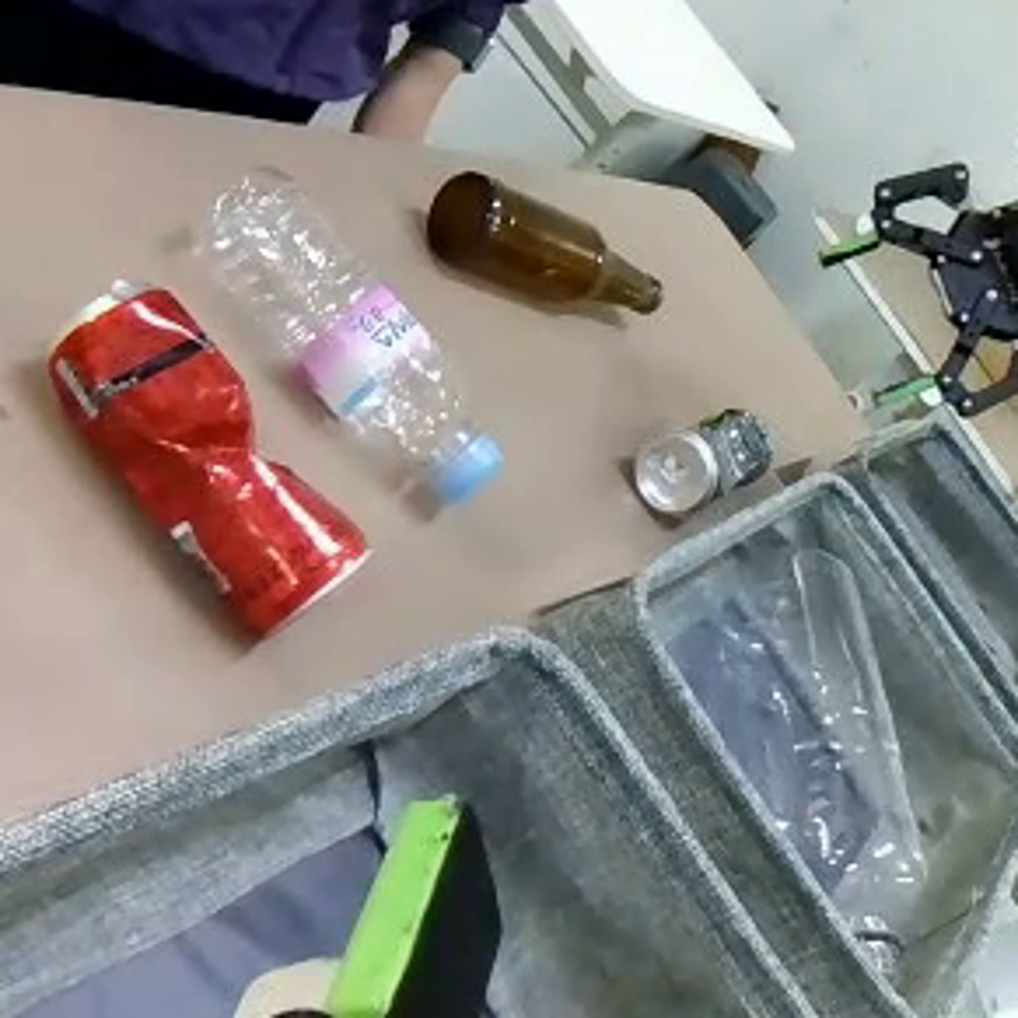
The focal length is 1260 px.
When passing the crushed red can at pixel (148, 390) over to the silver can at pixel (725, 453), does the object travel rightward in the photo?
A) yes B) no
A) yes
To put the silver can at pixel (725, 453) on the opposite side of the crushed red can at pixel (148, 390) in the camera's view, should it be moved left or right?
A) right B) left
B) left
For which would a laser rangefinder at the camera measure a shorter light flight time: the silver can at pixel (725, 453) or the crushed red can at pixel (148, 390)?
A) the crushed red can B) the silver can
A) the crushed red can
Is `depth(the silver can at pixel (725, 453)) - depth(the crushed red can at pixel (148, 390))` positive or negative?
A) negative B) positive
B) positive
